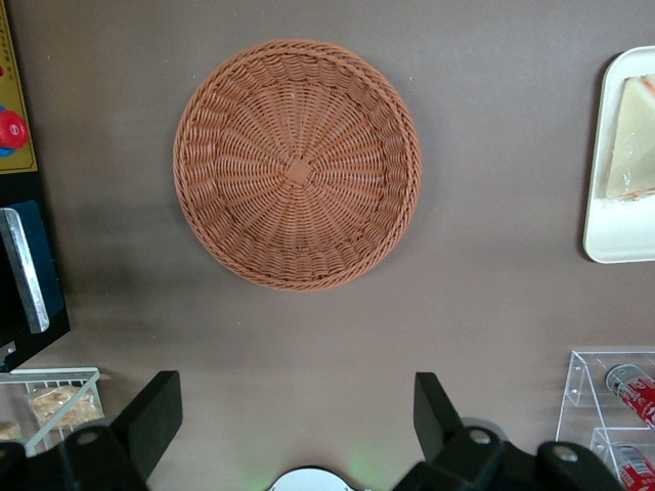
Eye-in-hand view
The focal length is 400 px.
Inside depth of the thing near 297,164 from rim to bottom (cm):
4.4 cm
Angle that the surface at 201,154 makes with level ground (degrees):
59 deg
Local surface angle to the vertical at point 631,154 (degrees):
82 deg
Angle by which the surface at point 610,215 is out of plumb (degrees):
89 deg
